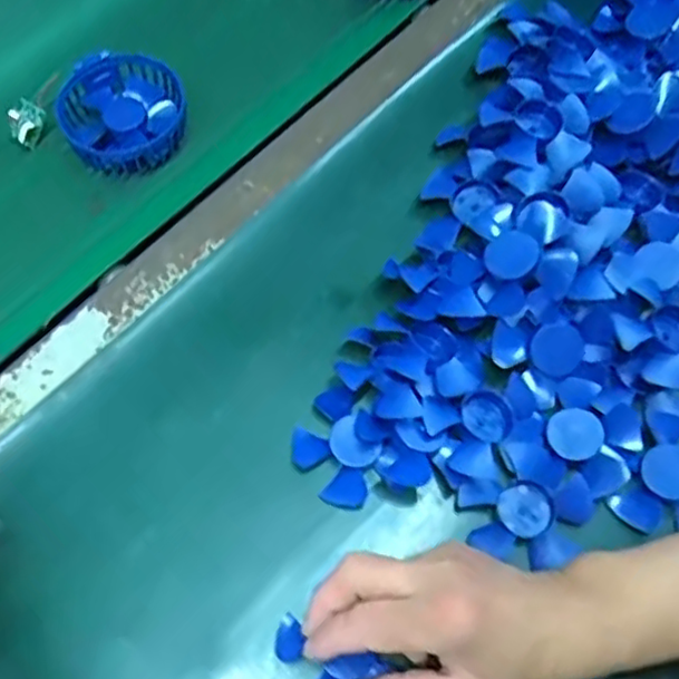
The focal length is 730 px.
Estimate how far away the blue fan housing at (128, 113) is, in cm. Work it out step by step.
Opposite edges: (54, 113), (186, 113)
True span ≈ 9.8 cm
Span in the image = 186 - 54 = 132 px
Distance from the camera = focal length * true span / span in the image = 730 * 9.8 / 132 = 54.2 cm
